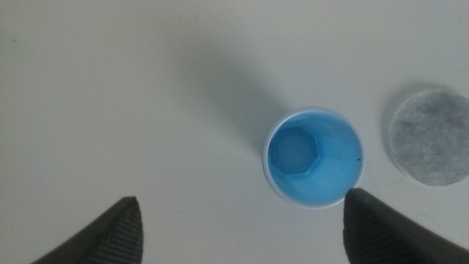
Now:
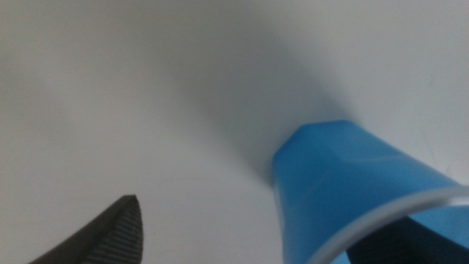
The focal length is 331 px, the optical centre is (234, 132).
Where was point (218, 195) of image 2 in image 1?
[240, 177]
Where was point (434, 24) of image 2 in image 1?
[330, 90]
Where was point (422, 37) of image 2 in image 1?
[326, 96]
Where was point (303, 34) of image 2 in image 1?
[272, 98]
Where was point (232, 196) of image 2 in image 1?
[247, 177]
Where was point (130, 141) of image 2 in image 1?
[199, 149]
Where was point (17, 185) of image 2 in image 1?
[146, 173]
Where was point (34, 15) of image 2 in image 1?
[164, 98]
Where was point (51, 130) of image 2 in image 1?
[165, 145]
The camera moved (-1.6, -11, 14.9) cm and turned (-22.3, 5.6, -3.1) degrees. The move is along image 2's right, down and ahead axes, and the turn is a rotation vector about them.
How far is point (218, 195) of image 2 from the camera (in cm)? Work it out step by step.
Match in image 1: (240, 177)
Lens distortion: small
With the camera's turn undone = (240, 177) rotated by (22.3, -5.6, 3.1) degrees = (208, 45)
Disparity in y = 45 - 195 = -150 px
Pixels from centre = 45 - 132 = -87 px
Depth = (focal length * move down - pixels from centre * move ahead) / disparity = (331 * (-11) - (-87) * 14.9) / (-150) = (-3641 - (-1296.3)) / (-150) = -2344.7 / (-150) = 15.6 cm
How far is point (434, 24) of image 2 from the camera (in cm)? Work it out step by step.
Match in image 1: (330, 90)
Lens distortion: small
With the camera's turn undone = (330, 90) rotated by (22.3, -5.6, 3.1) degrees = (312, -47)
Disparity in x = 312 - 434 = -122 px
Pixels from centre = 312 - 234 = 78 px
Depth = (focal length * move right - pixels from centre * move ahead) / disparity = (331 * (-1.6) - 78 * 14.9) / (-122) = (-529.6 - 1162.2) / (-122) = -1691.8 / (-122) = 13.9 cm
